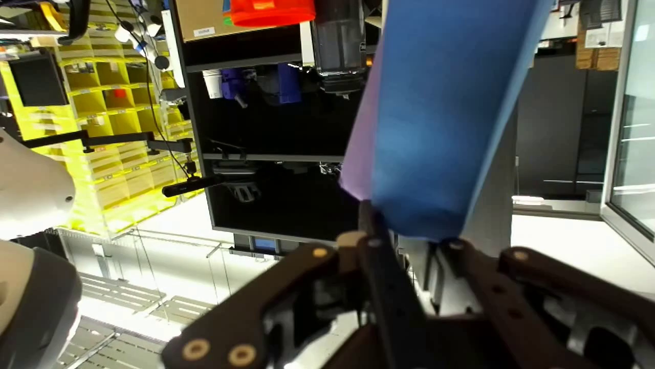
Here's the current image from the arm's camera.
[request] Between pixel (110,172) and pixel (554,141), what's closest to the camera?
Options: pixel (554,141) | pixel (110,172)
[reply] pixel (110,172)
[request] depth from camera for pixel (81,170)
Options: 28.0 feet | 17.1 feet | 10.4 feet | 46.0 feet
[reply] 10.4 feet
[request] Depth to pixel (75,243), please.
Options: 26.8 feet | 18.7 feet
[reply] 18.7 feet
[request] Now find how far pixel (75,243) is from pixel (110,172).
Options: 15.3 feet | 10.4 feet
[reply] 10.4 feet
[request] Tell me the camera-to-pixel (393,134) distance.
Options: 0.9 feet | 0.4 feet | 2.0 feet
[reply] 0.4 feet
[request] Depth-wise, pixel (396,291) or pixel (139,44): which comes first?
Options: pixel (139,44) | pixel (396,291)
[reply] pixel (396,291)
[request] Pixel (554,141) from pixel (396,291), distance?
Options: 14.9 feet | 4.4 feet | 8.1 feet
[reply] 14.9 feet
